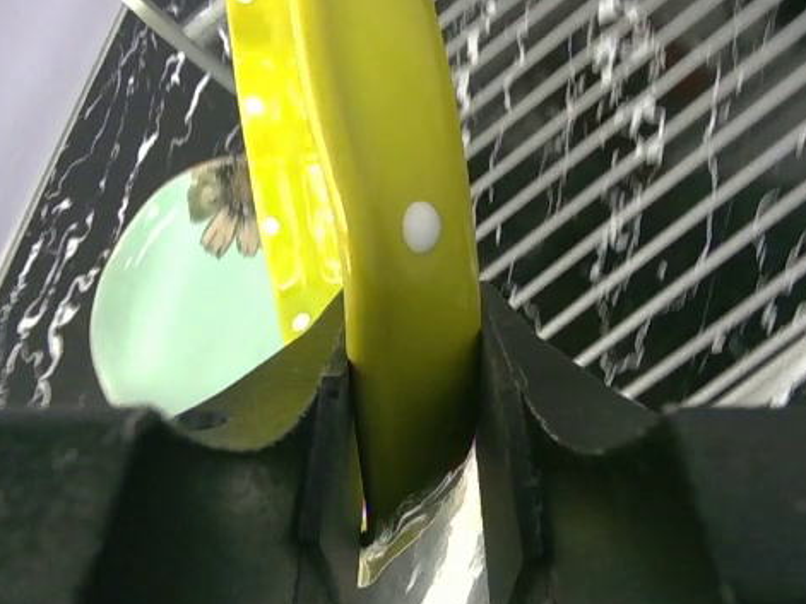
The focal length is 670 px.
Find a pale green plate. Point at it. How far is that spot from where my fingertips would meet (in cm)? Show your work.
Where the fingertips would meet: pixel (419, 296), depth ≈ 14.9 cm
Pale green plate: pixel (183, 320), depth ≈ 47.3 cm
Ahead = object depth - fingertip depth = 47.3 - 14.9 = 32.4 cm
Right of the fingertips ≈ -17.1 cm
Down from the fingertips ≈ 6.0 cm
Distance = √(ahead² + right² + down²) = √(32.4² + (-17.1)² + 6.0²) = 37.1 cm
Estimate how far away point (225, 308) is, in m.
0.461
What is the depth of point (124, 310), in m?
0.487
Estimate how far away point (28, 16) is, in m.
0.678
